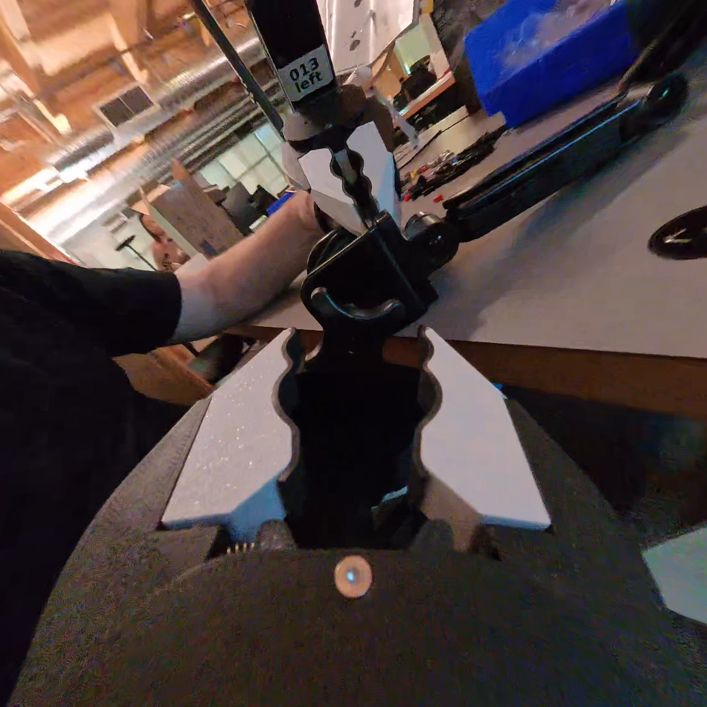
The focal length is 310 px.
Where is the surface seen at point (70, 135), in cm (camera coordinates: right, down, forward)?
(-335.2, -259.1, 385.1)

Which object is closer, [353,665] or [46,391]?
[353,665]

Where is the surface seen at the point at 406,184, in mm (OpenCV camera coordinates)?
(85, -266, 500)

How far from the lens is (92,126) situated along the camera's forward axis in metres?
3.937

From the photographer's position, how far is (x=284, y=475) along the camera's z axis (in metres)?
0.069

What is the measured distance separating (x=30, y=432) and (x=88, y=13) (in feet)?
18.553

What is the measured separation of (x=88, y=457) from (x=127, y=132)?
5534 mm

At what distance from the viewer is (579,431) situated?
32.00 inches

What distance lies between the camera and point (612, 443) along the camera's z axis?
75.0 cm

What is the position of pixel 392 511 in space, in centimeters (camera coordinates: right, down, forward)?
(10.1, 39.5, 77.4)

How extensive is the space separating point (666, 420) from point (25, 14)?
18.527ft

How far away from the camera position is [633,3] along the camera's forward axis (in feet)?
0.629

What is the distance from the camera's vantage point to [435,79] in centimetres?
364.9

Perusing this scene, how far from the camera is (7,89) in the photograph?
348.8 centimetres

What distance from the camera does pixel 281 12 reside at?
21.1 cm

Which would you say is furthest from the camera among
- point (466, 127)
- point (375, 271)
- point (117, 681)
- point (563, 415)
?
point (563, 415)

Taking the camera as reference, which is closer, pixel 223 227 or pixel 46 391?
pixel 46 391

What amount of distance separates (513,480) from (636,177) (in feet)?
0.622

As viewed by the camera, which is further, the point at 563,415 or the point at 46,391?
the point at 563,415

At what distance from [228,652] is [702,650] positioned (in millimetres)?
839

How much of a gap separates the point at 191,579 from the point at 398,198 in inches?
9.35

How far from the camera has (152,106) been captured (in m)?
4.157

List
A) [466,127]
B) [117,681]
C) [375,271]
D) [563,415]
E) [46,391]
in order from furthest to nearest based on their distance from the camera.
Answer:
[563,415] → [466,127] → [46,391] → [375,271] → [117,681]
